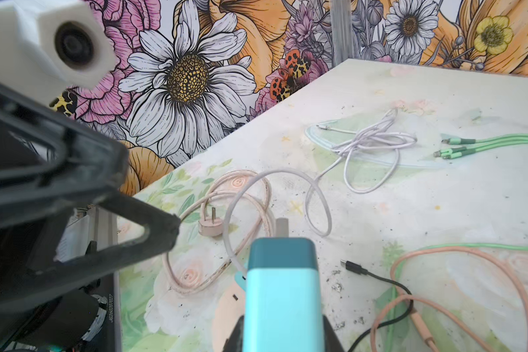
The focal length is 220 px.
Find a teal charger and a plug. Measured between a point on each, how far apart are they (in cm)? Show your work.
Teal charger: pixel (283, 334), depth ≈ 6.8 cm
Plug: pixel (210, 226), depth ≈ 32.0 cm
Difference across the image ≈ 10.4 cm
Depth difference = 32.0 - 6.8 = 25.2 cm
Total distance = √(difference across the image² + depth difference²) = √(10.4² + 25.2²) = 27.3 cm
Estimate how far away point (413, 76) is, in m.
0.478
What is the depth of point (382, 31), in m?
0.574
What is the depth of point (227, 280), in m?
0.287
